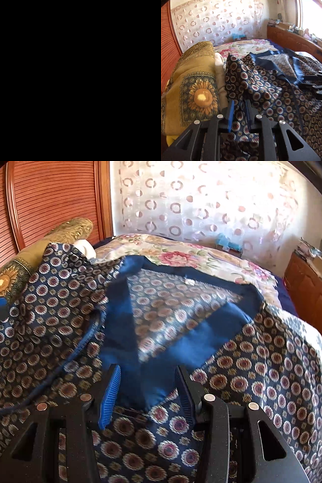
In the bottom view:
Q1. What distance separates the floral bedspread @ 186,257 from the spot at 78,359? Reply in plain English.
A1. roughly 38.7in

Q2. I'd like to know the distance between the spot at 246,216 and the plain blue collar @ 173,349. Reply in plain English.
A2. Estimated: 75.9in.

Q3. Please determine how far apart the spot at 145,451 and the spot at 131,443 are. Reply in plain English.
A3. Best guess: 0.5in.

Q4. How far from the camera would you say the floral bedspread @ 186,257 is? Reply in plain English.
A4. Close to 37.8in.

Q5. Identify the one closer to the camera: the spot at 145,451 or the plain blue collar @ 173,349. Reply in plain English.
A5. Looks like the spot at 145,451.

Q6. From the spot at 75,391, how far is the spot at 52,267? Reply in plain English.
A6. 7.3in

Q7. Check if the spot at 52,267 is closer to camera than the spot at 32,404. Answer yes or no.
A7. no

